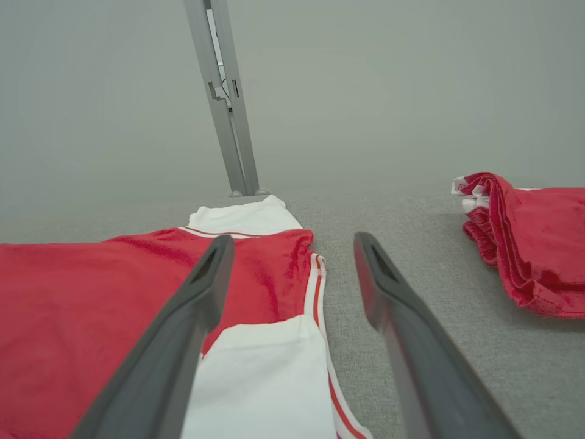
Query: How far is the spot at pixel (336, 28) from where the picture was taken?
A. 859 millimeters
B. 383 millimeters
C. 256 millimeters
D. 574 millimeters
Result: D
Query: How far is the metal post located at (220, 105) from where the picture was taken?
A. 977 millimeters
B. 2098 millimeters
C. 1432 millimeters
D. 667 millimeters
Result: D
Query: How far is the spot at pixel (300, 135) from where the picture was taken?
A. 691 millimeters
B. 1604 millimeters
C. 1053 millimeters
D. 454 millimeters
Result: A
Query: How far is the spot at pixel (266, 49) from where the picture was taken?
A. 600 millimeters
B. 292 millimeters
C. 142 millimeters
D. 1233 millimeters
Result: A
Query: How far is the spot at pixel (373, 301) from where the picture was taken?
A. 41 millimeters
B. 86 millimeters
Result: B
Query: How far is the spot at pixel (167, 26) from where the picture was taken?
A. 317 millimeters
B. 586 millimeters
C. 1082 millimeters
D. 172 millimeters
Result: B
